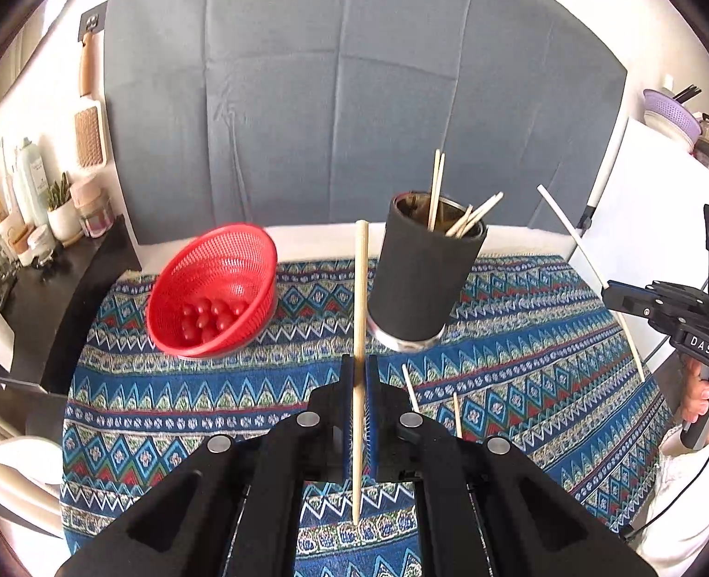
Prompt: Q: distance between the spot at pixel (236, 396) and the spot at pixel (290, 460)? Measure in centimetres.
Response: 24.8 cm

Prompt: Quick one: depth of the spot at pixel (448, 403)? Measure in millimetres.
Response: 297 mm

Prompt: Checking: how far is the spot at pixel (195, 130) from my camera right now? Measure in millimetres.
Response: 341 mm

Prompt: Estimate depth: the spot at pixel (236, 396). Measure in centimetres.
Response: 27.2 cm

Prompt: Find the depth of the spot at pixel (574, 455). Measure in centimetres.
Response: 23.9 cm

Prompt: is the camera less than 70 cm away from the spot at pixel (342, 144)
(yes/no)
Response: Yes

